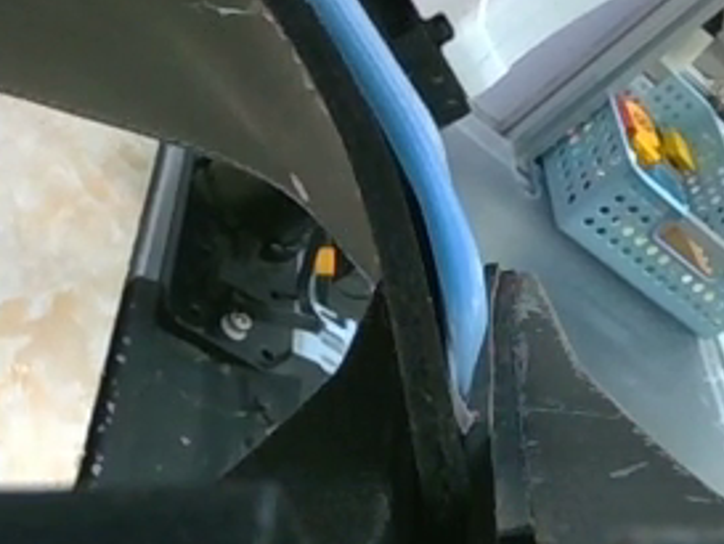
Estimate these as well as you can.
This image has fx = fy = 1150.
How far is the surface at column 539, row 160 from the surface at column 14, row 295? Give it in inches. Tell me briefly.
Answer:
Roughly 21.8 inches.
Compared with the surface at column 560, row 375, is the surface at column 192, row 17 farther from the camera?
Answer:
Yep
Find the real distance, not the image one, between the surface at column 560, row 375 and the surface at column 661, row 205. Give it in inches. Tell me briefly.
Answer:
Roughly 30.4 inches.
